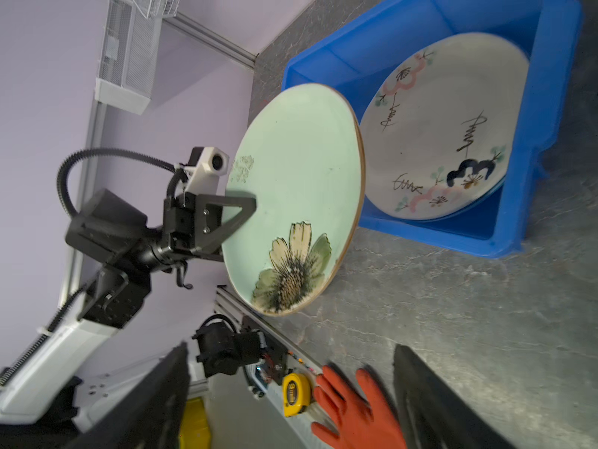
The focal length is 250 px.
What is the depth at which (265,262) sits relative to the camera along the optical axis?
0.26 meters

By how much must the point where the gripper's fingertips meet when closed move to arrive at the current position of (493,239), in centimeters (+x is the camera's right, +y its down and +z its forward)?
(14.4, -3.8, 9.0)

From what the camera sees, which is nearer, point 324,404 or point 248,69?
point 324,404

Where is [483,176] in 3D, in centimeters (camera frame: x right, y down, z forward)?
(17.8, -4.4, 24.8)

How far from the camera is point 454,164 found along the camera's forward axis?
0.28 m

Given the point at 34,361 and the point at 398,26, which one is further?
the point at 34,361

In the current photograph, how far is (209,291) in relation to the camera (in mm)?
837

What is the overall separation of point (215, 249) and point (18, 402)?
0.33 m

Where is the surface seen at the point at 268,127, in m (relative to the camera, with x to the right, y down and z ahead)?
(-0.032, -0.098, 0.266)

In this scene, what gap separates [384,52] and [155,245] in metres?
0.40

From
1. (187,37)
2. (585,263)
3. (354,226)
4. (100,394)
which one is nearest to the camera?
(354,226)

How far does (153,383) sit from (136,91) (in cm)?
65.1

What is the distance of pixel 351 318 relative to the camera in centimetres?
40.2

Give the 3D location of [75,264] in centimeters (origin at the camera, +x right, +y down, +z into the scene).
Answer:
(-56.3, 9.3, 61.9)

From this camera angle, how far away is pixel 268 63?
0.73 m

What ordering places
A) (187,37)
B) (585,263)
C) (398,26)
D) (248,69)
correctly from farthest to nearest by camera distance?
1. (248,69)
2. (187,37)
3. (398,26)
4. (585,263)

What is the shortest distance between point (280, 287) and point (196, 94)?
74.2cm

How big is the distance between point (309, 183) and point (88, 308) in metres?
0.32

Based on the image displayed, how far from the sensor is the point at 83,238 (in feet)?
0.92

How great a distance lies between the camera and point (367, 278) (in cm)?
38.5

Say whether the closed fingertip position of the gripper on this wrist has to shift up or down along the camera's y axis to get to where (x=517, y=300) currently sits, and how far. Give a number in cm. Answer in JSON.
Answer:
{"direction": "down", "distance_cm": 2.0}

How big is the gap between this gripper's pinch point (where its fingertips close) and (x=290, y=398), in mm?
435

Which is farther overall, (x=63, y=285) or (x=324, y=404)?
(x=63, y=285)

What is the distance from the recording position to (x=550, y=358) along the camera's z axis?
229 mm

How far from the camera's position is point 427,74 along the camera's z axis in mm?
303

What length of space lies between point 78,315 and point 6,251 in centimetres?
44.8

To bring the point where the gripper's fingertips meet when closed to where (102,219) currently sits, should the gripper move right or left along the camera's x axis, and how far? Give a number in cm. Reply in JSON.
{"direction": "left", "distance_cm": 21.9}
